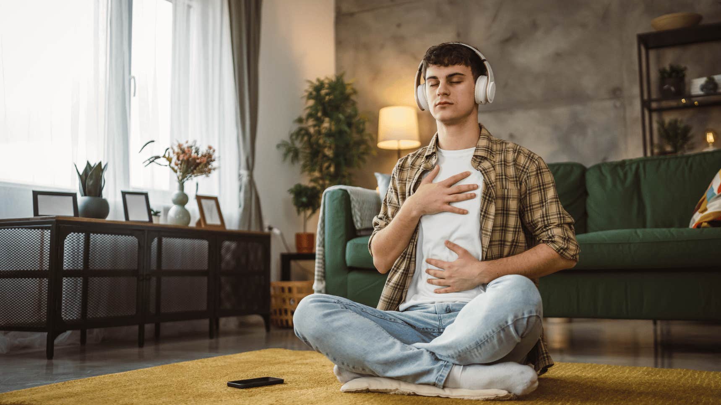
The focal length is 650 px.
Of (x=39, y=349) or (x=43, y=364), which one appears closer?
(x=43, y=364)

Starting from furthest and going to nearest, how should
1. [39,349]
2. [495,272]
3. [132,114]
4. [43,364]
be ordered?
[132,114], [39,349], [43,364], [495,272]

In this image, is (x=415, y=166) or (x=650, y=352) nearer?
(x=415, y=166)

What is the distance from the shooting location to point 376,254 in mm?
1574

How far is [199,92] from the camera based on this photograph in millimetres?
4047

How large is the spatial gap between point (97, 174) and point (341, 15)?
3.27 metres

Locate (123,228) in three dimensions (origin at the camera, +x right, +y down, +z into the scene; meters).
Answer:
(-1.05, 0.12, 2.89)

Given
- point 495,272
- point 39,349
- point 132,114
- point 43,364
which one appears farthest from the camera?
point 132,114

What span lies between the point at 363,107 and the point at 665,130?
7.65 feet

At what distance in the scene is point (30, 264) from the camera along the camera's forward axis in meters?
2.65

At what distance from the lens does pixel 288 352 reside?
261 cm

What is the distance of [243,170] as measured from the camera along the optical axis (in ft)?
14.3

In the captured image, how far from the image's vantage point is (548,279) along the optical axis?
8.85 feet

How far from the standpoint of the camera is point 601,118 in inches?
180

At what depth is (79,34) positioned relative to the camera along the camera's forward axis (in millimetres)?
3223

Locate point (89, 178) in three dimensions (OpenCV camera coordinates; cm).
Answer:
(-121, -11, 291)

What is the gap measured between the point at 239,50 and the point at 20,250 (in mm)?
2198

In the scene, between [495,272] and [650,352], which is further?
[650,352]

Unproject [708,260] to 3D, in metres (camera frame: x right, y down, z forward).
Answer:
(1.29, 0.21, 2.40)

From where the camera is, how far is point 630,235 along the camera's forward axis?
8.43 feet

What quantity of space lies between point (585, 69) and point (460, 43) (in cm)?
338

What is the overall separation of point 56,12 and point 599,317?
282 centimetres

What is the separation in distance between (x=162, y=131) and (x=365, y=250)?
5.08 ft
